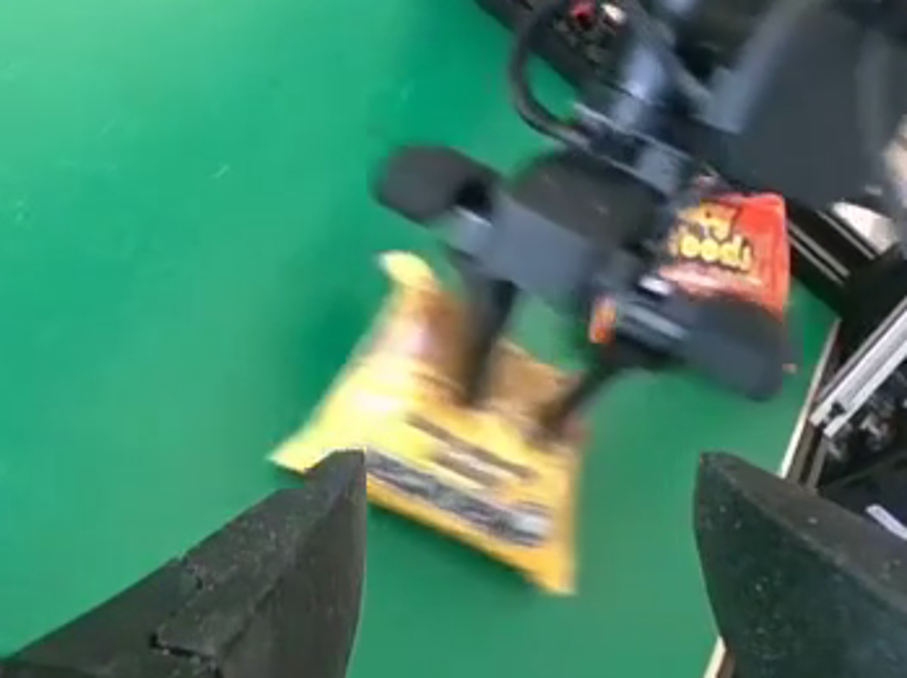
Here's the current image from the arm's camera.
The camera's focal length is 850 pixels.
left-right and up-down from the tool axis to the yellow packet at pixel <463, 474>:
left 8 mm, down 137 mm
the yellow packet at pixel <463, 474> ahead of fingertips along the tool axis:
251 mm
